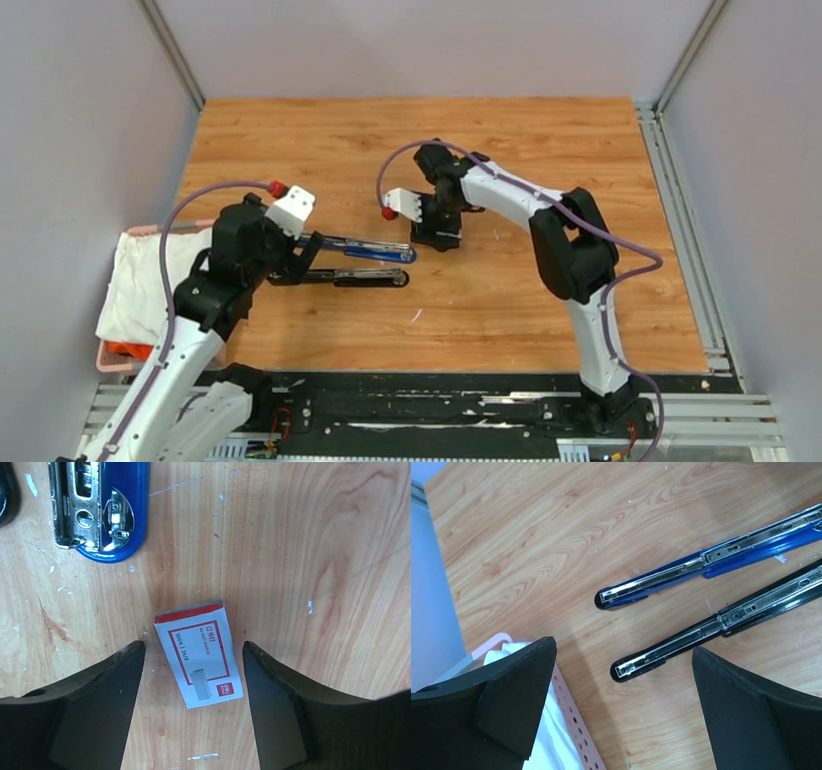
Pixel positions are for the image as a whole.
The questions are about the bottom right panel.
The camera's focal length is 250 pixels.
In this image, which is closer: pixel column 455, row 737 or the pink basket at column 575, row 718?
Of pixel column 455, row 737 and the pink basket at column 575, row 718, nearest the camera position is pixel column 455, row 737.
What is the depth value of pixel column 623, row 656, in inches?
Along the camera's viewing axis, pixel column 623, row 656 is 13.2 inches out.
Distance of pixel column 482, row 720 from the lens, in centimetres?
In camera coordinates, pixel column 482, row 720 has a depth of 7.6 centimetres.
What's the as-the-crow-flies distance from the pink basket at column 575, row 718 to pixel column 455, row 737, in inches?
A straight line from the pink basket at column 575, row 718 to pixel column 455, row 737 would be 11.0 inches long.
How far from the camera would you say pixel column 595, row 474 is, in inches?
The estimated depth of pixel column 595, row 474 from the camera is 14.9 inches.
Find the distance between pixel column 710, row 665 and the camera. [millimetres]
The depth of pixel column 710, row 665 is 120 millimetres.
